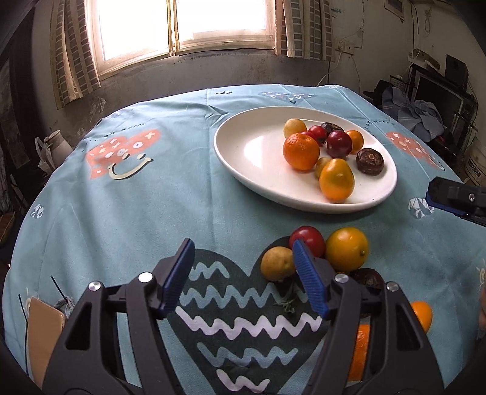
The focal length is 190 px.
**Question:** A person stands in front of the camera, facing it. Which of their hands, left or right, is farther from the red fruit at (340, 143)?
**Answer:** Right

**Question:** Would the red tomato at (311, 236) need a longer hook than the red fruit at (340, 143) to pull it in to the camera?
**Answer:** No

